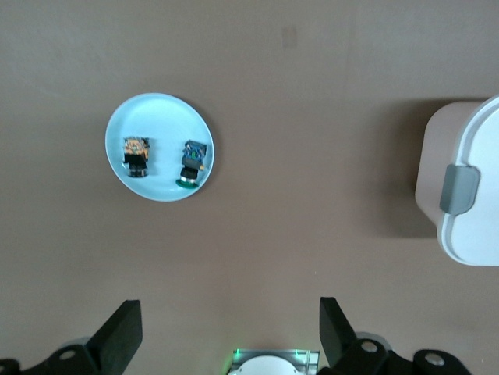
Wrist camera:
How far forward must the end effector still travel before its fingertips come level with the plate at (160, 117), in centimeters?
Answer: 35.8 cm
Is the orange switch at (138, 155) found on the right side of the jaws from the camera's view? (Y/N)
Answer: N
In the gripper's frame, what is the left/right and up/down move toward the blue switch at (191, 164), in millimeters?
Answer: 91 mm left, then 76 mm up
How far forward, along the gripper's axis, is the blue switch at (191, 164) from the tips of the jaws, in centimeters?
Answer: 34.8 cm
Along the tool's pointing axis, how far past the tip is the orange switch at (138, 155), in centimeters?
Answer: 34.8 cm
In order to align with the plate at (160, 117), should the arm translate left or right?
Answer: left
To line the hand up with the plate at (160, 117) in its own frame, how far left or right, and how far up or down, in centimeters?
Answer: 14.5 cm left, then 15.5 cm up
